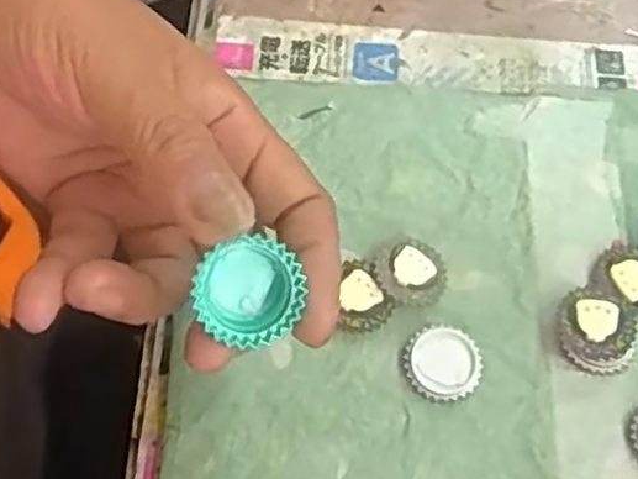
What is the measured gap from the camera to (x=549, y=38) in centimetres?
37.4

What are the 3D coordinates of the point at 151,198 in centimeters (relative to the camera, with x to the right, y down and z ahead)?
(-5.6, -1.4, 27.5)

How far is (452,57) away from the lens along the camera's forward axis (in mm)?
366

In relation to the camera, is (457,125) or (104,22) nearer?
(104,22)

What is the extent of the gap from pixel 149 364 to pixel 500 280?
138 mm

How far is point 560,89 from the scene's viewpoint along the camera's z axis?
362mm

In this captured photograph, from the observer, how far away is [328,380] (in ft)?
0.991

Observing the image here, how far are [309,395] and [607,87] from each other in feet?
0.629

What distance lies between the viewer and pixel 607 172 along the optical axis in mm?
345

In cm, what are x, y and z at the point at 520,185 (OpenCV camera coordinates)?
(8.3, -2.2, 33.9)

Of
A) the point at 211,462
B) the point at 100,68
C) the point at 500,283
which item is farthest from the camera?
the point at 500,283

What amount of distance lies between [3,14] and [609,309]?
228mm

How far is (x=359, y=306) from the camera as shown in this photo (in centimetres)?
30.8

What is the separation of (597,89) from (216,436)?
0.725 feet

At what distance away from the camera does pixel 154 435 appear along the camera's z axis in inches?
11.65

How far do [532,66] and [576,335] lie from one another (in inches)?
5.07

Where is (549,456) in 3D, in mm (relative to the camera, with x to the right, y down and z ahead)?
(82, 77, 295)

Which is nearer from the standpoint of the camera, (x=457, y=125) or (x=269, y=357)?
(x=269, y=357)

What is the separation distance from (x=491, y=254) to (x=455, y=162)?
0.043 meters

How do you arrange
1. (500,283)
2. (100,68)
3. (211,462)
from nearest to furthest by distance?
(100,68), (211,462), (500,283)

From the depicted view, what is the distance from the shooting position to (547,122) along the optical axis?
1.157ft

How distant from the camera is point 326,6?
1.226 ft
